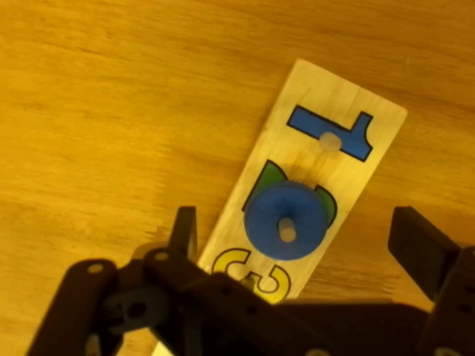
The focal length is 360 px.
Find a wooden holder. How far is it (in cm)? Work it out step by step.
Position in the image: (309, 162)
Edge pixels: (247, 159), (349, 211)
Apparent size = sqrt((349 - 247)^2 + (211 - 159)^2) = 114 px
True size: about 5.7 cm
Distance = focal length * true size / apparent size = 360 * 5.7 / 114 = 18.0 cm
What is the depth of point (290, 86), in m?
0.166
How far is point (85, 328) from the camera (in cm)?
8.3
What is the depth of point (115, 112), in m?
0.177
